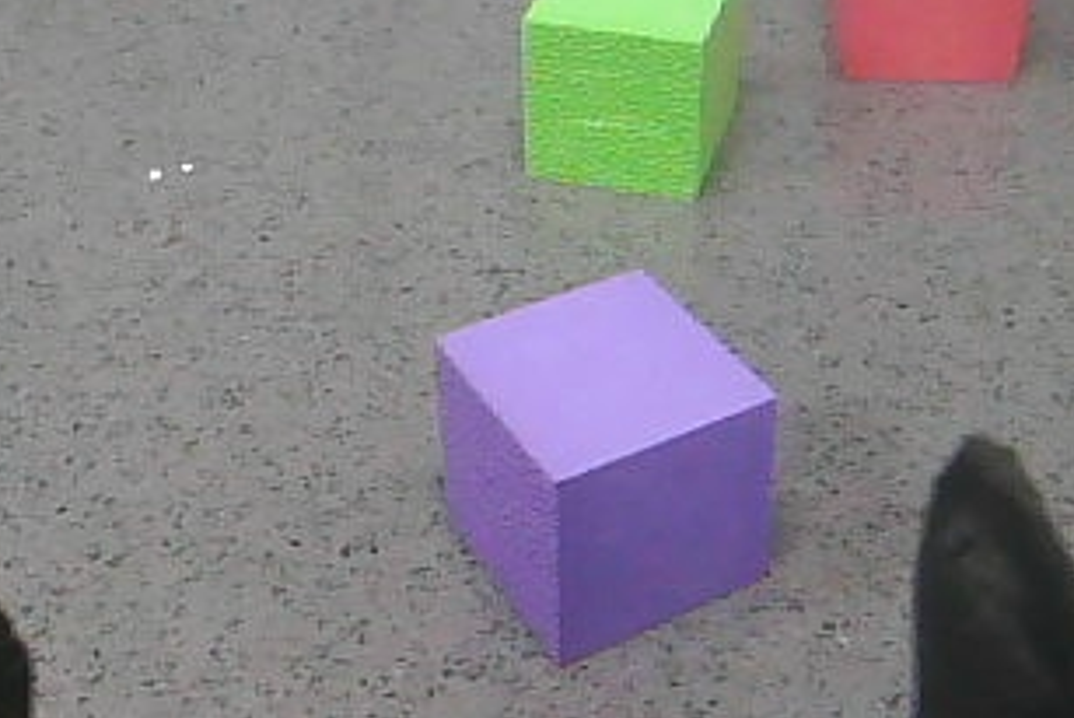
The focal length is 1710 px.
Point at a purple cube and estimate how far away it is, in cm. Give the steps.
Position in the image: (610, 432)
Opposite edges: (546, 300), (680, 612)
Size in pixels = √((680 − 546)² + (612 − 300)²) = 340 px
Physical size ≈ 8.2 cm
Depth = focal length × physical size / size in pixels = 1710 × 8.2 / 340 = 41.2 cm
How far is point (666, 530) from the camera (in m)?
0.40
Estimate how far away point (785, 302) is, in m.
0.52
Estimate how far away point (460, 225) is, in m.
0.56
